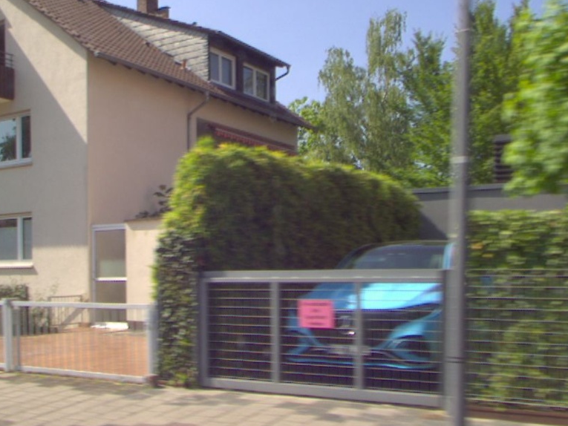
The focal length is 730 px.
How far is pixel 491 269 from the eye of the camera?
7182mm

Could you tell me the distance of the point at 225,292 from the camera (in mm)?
9001

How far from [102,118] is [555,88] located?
578 inches

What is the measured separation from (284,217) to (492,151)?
11.7 m

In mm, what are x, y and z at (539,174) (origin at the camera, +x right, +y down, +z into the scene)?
(2383, -338, 7181)

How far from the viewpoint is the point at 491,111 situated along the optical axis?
19536 mm

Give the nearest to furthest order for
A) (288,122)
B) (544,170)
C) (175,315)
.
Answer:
(544,170) → (175,315) → (288,122)

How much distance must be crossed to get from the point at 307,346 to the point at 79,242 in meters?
11.9

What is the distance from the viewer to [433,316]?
27.5ft

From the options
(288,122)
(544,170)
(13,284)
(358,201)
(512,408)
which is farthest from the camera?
(288,122)

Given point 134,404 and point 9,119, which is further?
point 9,119

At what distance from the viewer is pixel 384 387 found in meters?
8.62

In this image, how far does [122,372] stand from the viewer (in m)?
9.90

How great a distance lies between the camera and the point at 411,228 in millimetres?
14708

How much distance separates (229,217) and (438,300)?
266 cm

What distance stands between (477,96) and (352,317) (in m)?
3.40

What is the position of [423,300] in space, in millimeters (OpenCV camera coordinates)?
(1592, 976, 8558)

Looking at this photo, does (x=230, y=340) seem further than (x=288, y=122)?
No

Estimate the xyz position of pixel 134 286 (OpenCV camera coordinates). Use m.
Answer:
(-3.78, 1.78, 18.00)

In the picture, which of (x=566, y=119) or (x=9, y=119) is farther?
(x=9, y=119)

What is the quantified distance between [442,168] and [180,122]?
8.01 m

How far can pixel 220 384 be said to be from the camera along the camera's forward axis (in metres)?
8.56

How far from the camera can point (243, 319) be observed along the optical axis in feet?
30.6
